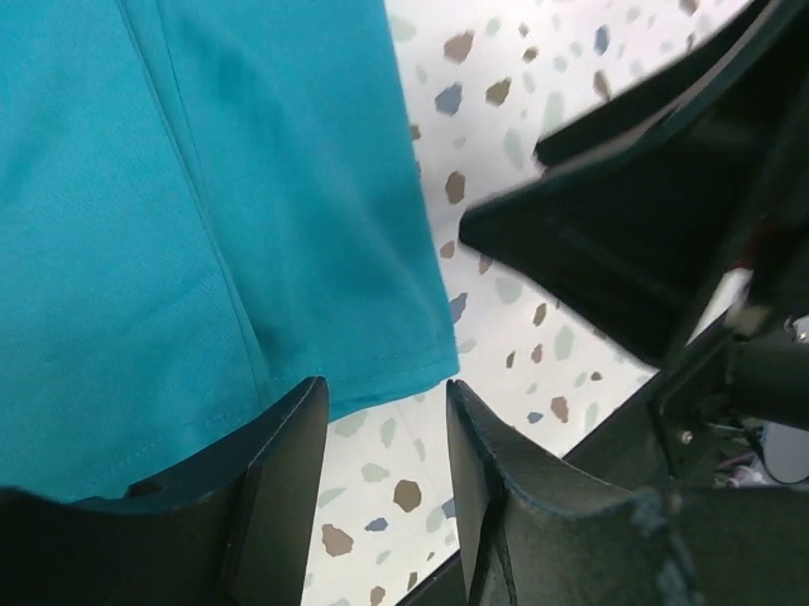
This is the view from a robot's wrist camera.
Taken left-right from the claw, the teal cloth @ x=190, y=190 is located 0.07 m left.
The approach-axis offset between the TCP and the teal cloth @ x=190, y=190 is 0.07 m.
